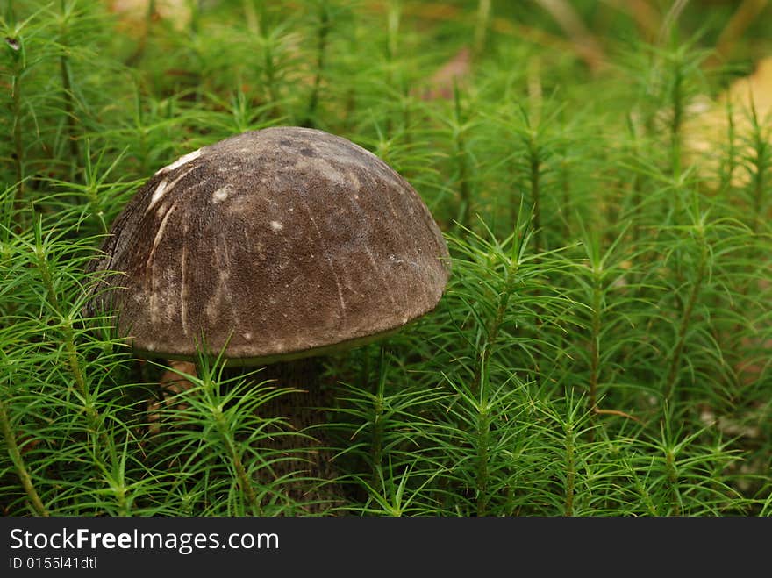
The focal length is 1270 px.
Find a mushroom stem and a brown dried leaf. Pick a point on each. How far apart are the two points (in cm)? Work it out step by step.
Mushroom stem: at (304, 422), depth ≈ 25.9 cm
Brown dried leaf: at (448, 76), depth ≈ 40.9 cm
Difference in the image plane ≈ 10.3 cm
Depth difference = 40.9 - 25.9 = 15.0 cm
Total distance = sqrt(difference in the image plane^2 + depth difference^2) = sqrt(10.3^2 + 15.0^2) = 18.2 cm
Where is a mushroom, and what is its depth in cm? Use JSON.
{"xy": [272, 258], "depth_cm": 23.2}
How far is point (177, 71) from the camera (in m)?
0.350
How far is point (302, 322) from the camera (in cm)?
23.0
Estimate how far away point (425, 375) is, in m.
0.276
